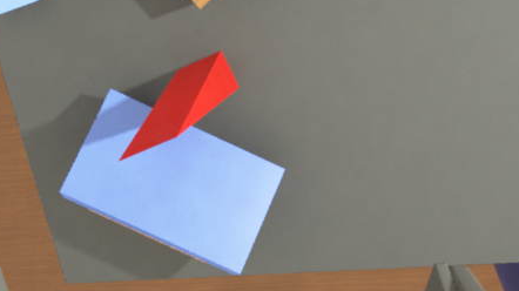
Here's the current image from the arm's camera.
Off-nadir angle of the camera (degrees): 24°
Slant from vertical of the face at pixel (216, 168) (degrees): 51°
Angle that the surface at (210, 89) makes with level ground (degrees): 90°
